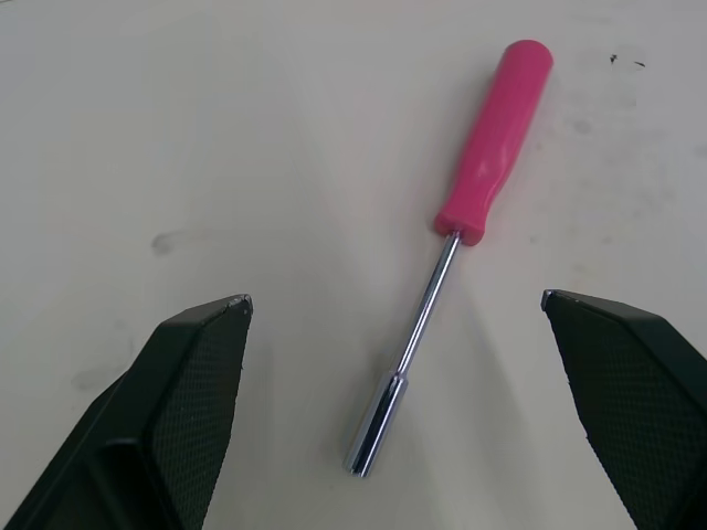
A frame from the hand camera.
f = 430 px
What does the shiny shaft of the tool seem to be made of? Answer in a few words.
Shiny metal
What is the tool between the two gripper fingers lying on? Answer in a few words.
A pale, flat surface
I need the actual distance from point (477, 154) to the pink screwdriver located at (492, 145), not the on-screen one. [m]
approx. 0.006 m
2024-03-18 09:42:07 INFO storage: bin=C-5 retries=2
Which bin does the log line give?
The log line gives bin C-5.
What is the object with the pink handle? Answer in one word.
Screwdriver
